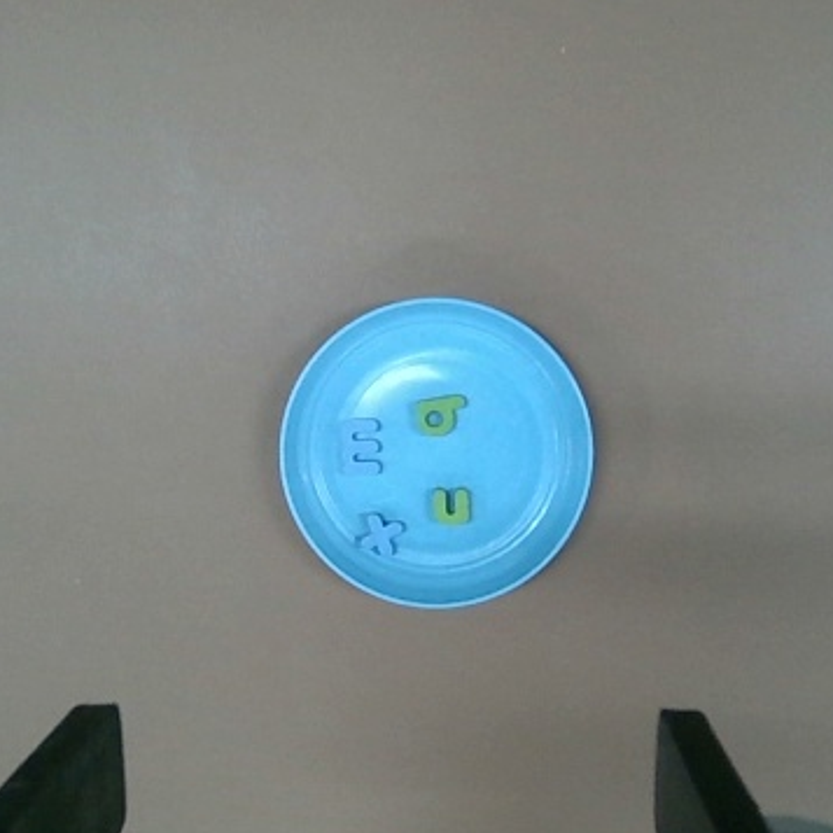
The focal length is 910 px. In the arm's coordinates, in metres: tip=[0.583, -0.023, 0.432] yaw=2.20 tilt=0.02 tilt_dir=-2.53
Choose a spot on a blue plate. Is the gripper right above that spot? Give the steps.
Blue plate: pixel (435, 453)
Where the gripper would land: (431, 465)
Error right in the picture ≈ 0.002 m
Error up in the picture ≈ 0.008 m
Picture right, in the arm's axes = (cos(yaw), sin(yaw)) = (cos(2.20), sin(2.20)) = (-0.589, 0.808)
Picture up, in the arm's axes = (-sin(yaw), cos(yaw)) = (-0.808, -0.589)
Move = error right × picture right + error up × picture up = 0.002 × (-0.589, 0.808) + 0.008 × (-0.808, -0.589) = (-0.008, -0.003) m
Goal = tip + move = (0.583, -0.023) + (-0.008, -0.003) = (0.575, -0.026) m
Length of the move = √((-0.008)² + (-0.003)²) = 0.009 m
Lined up (within 0.02 m)? 0.009 < 0.02, so yes
